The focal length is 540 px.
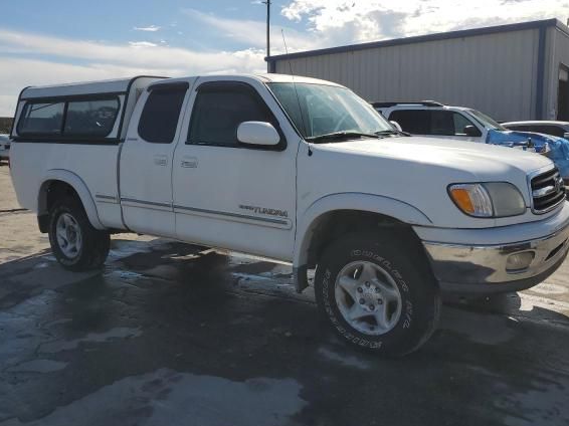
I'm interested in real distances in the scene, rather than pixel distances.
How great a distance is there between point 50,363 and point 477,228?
2986mm

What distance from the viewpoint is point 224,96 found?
458 centimetres

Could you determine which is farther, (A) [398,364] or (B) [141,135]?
(B) [141,135]

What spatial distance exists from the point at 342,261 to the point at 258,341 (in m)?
0.91

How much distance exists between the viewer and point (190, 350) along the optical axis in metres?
3.95

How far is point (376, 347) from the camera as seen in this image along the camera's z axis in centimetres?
370

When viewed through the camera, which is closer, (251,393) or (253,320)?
(251,393)

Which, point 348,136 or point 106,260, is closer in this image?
point 348,136

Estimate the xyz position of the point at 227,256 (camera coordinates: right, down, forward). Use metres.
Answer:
(-0.70, 0.54, 6.75)

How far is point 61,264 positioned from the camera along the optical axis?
617 centimetres

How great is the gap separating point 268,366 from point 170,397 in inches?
27.5

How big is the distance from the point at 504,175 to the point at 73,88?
15.2 ft

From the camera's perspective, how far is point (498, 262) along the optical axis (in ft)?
10.7

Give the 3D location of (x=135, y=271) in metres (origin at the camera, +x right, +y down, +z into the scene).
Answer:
(-1.68, 0.66, 6.15)

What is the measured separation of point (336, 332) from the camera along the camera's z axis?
393 cm

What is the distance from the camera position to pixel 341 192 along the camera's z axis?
3.67 m

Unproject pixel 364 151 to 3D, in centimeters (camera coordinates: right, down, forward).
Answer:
(55, -43, 372)

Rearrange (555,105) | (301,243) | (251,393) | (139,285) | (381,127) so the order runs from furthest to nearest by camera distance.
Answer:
1. (555,105)
2. (139,285)
3. (381,127)
4. (301,243)
5. (251,393)

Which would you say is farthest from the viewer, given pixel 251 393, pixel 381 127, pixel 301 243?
pixel 381 127

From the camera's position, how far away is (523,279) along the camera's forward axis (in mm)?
3385

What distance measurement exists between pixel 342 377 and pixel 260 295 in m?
1.85

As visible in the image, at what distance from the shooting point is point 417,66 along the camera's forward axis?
64.8ft

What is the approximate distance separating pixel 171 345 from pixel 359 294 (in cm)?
145
